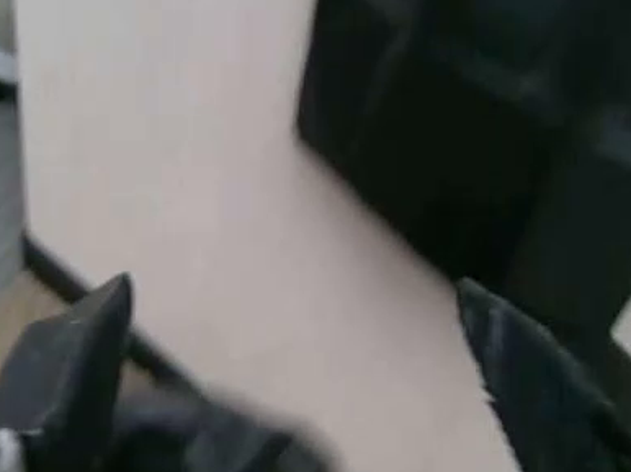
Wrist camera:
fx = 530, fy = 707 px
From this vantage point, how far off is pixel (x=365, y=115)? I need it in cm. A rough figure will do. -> About 45 centimetres.
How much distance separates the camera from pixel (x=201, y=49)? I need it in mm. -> It's roughly 552 millimetres from the lens.
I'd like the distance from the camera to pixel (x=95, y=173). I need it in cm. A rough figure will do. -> I'd estimate 69 centimetres.
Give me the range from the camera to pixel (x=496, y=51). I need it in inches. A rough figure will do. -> Approximately 15 inches.
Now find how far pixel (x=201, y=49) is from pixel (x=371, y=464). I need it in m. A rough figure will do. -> I'd say 0.41 metres.
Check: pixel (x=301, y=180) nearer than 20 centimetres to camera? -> no
